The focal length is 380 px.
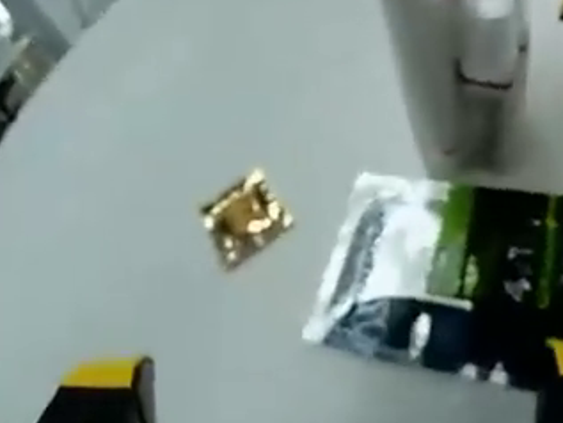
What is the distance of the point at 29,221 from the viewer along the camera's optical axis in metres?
0.469

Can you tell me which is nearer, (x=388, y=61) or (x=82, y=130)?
(x=388, y=61)

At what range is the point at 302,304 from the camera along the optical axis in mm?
233

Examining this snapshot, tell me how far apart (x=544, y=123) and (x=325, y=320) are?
201 mm

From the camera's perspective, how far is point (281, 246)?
10.27 inches

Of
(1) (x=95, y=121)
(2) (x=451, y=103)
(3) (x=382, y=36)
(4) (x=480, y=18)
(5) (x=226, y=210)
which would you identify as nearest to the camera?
(4) (x=480, y=18)

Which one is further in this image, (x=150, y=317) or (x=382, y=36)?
(x=382, y=36)

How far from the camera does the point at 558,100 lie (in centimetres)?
21.3

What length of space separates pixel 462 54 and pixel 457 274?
12.0cm

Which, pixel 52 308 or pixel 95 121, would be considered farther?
pixel 95 121

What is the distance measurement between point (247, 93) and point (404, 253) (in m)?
0.234

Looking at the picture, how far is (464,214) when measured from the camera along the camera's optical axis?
21.0 centimetres

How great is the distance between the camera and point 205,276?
0.278 metres

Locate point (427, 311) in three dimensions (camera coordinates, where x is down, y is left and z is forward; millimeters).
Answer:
(57, -79, 194)

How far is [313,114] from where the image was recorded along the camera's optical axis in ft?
1.017

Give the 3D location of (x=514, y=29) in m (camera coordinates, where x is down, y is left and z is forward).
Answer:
(-0.085, -0.108, 0.138)

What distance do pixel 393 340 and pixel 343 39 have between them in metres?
0.287

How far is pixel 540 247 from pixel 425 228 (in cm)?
7.2

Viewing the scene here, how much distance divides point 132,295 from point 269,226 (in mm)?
139

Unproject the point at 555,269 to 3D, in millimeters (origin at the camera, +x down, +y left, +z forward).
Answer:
(36, -150, 169)

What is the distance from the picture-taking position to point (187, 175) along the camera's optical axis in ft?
1.125

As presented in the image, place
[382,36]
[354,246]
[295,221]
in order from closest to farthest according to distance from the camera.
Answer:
[354,246] → [295,221] → [382,36]

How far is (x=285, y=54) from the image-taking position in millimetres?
376
